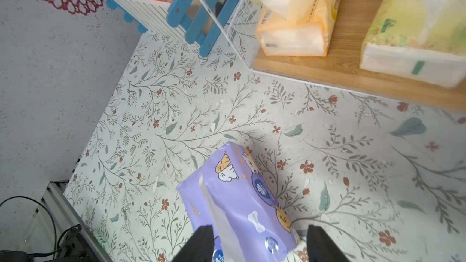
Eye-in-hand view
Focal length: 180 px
the purple pack located at [227, 196] from gripper fingertips: 12.1 centimetres.
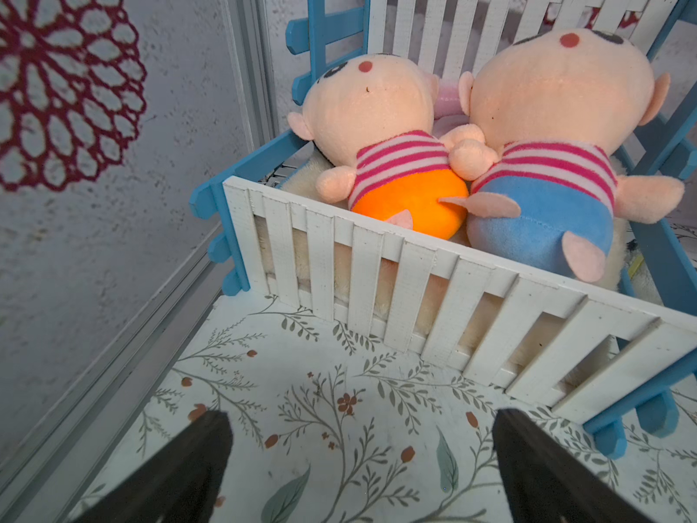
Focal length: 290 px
the plush doll located at [562, 95] from gripper fingertips: 20.3 centimetres.
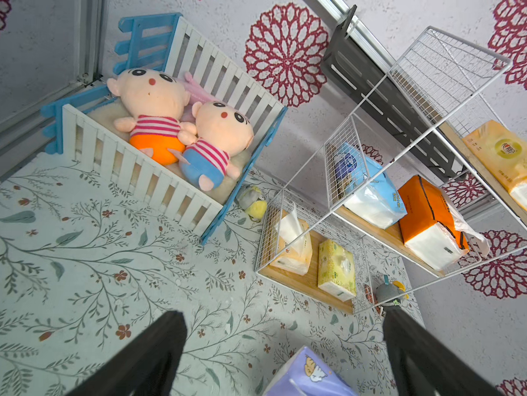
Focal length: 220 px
the cream-yellow pack located at [521, 168] from gripper fingertips: 40.9 centimetres.
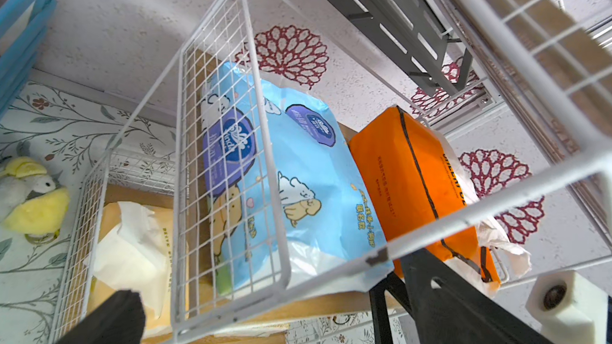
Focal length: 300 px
the light blue pack located at [330, 219] from gripper fingertips: 7.4 centimetres.
